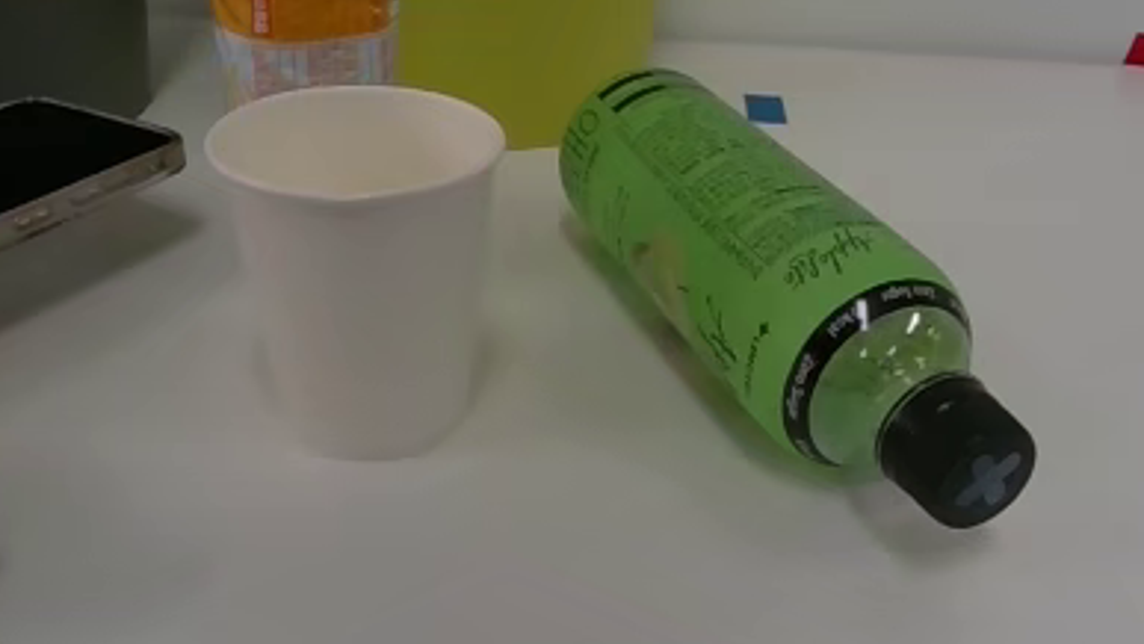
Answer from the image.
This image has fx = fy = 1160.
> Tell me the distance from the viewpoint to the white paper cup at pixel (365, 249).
Approximately 10.5 in.
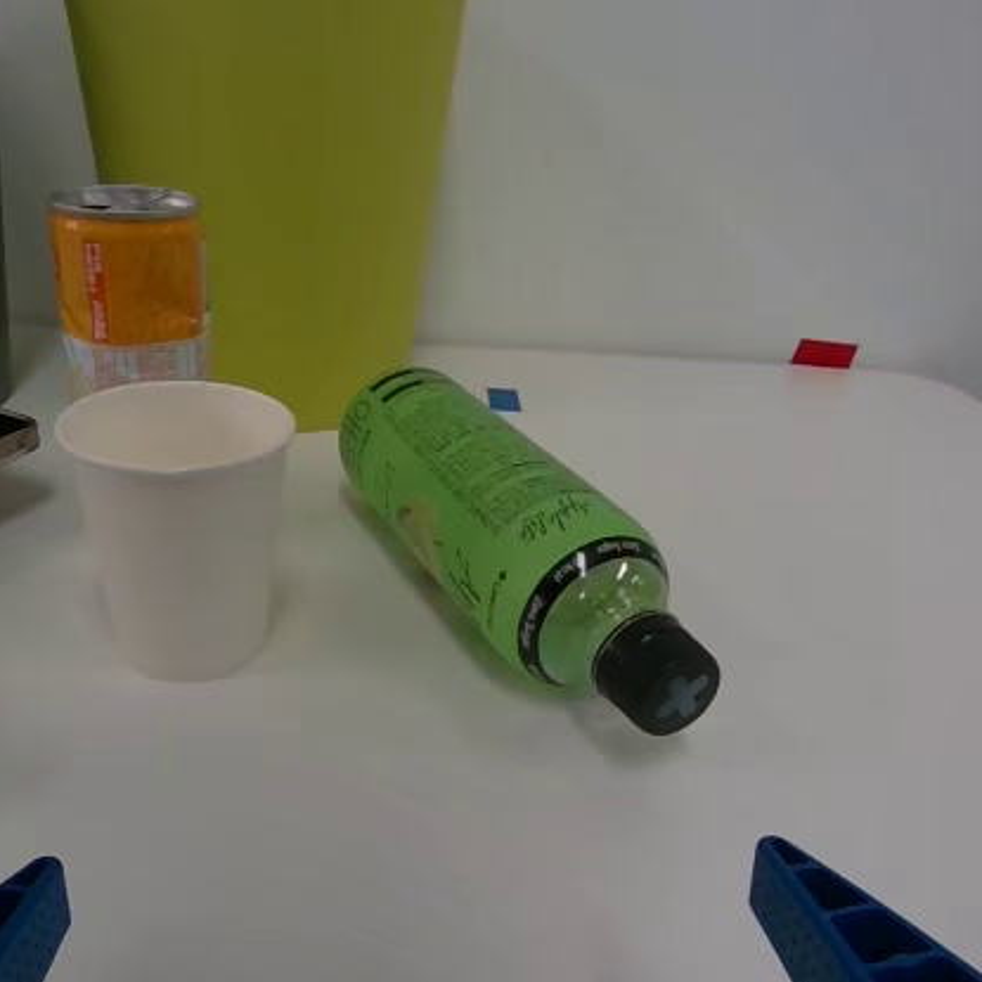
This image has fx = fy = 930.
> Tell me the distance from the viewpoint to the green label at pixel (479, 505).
Approximately 12.4 in.
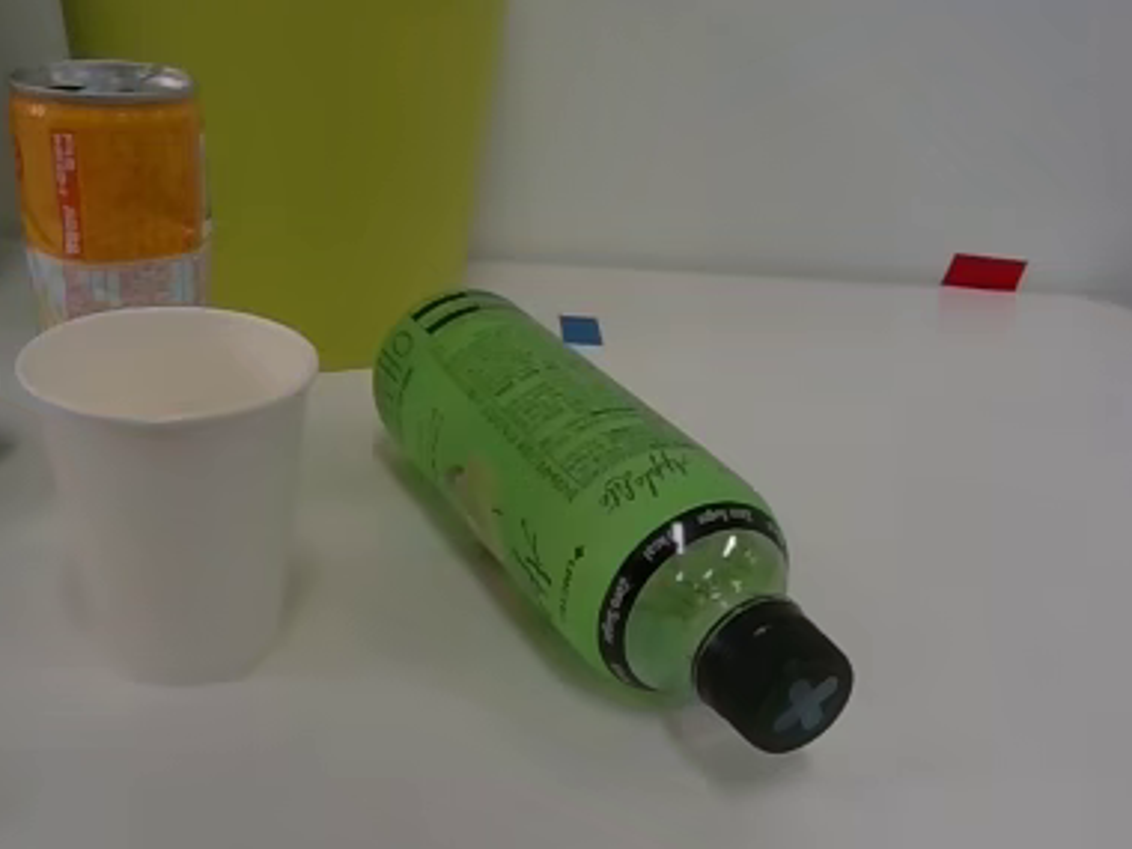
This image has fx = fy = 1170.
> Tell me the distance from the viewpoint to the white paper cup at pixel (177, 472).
Approximately 10.5 in.
